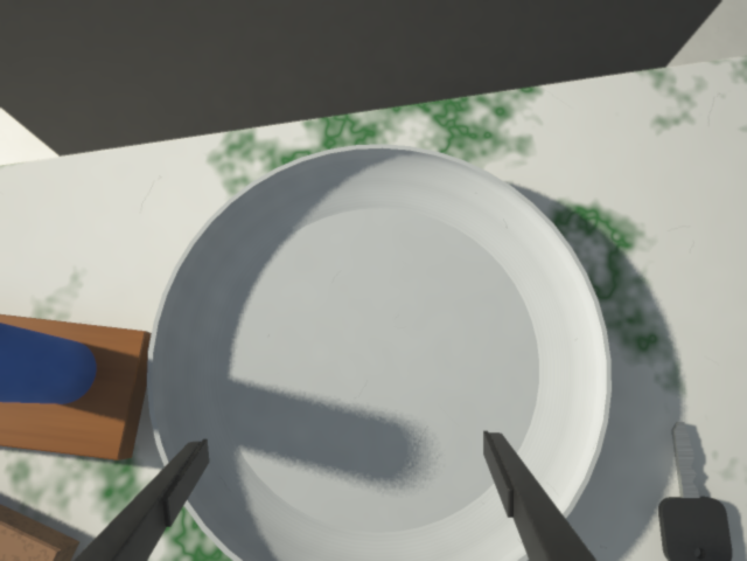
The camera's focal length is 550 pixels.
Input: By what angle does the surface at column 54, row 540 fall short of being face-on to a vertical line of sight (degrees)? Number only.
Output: 89
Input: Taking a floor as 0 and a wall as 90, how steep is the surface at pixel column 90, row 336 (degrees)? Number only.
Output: 0
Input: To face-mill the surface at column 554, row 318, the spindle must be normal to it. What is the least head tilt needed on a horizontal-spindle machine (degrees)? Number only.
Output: 70
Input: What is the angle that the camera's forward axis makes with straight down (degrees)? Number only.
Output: 14
